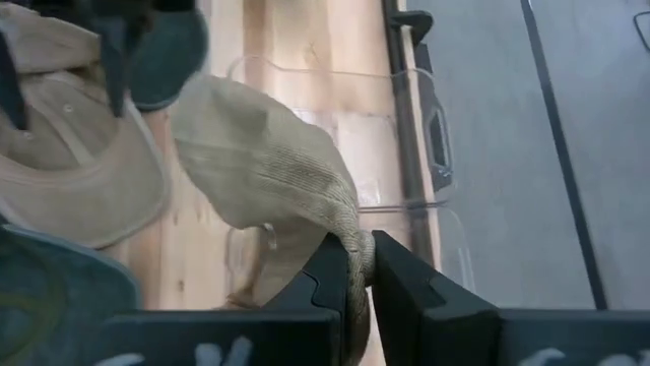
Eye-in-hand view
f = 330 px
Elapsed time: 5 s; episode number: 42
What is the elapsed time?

5 s

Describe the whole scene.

A black gripper holds a piece of beige fabric, which looks like a cap, over a light wooden surface. Clear plastic container walls with a handle are visible beneath and beside it, and beige and dark teal caps lie to the left. A smooth grey surface crossed by a dark line fills the right side.

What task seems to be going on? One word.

Sorting

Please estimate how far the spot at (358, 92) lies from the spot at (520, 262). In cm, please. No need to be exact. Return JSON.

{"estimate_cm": 138}

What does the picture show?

A black gripper holding a beige fabric item that looks like a cap, near clear plastic storage and other caps on a wooden surface.

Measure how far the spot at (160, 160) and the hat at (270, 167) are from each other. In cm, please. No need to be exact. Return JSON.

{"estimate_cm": 34}

